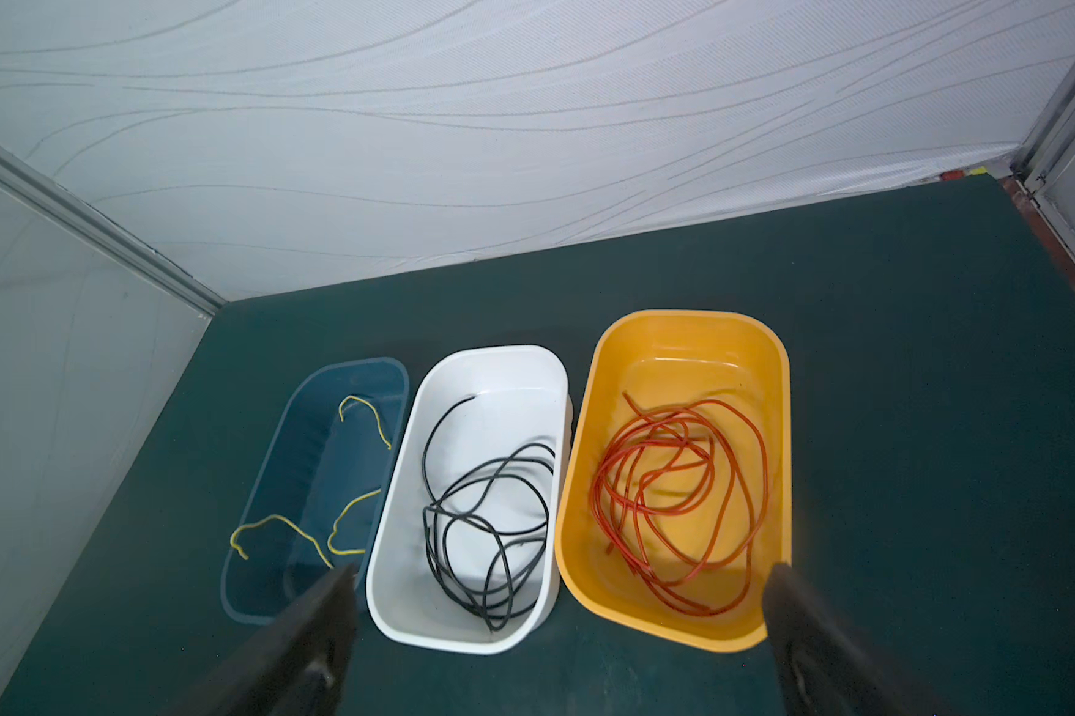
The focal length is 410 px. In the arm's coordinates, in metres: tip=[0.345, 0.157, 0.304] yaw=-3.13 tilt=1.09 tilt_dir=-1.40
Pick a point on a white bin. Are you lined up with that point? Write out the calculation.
White bin: at (522, 408)
Spot straight below the gripper: (658, 629)
Error right in the image ~ -0.125 m
Error up in the image ~ 0.198 m
Image right, in the arm's axes = (cos(yaw), sin(yaw)) = (cos(-3.13), sin(-3.13)) = (-1.000, -0.012)
Image up, in the arm's axes = (-sin(yaw), cos(yaw)) = (0.012, -1.000)
Move = error right * image right + error up * image up = -0.125 * (-1.000, -0.012) + 0.198 * (0.012, -1.000) = (0.127, -0.197) m
New position = tip + move = (0.345, 0.157) + (0.127, -0.197) = (0.472, -0.040) m
Distance to move = sqrt(0.127**2 + (-0.197)**2) = 0.234 m
Lined up (within 0.02 m)? 0.234 >= 0.02, so no
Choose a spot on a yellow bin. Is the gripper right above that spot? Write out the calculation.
Yellow bin: at (669, 358)
Spot straight below the gripper: (658, 629)
Error right in the image ~ 0.039 m
Error up in the image ~ 0.223 m
Image right, in the arm's axes = (cos(yaw), sin(yaw)) = (cos(-3.13), sin(-3.13)) = (-1.000, -0.012)
Image up, in the arm's axes = (-sin(yaw), cos(yaw)) = (0.012, -1.000)
Move = error right * image right + error up * image up = 0.039 * (-1.000, -0.012) + 0.223 * (0.012, -1.000) = (-0.036, -0.223) m
New position = tip + move = (0.345, 0.157) + (-0.036, -0.223) = (0.309, -0.066) m
Distance to move = sqrt((-0.036)**2 + (-0.223)**2) = 0.226 m
Lined up (within 0.02 m)? 0.226 >= 0.02, so no
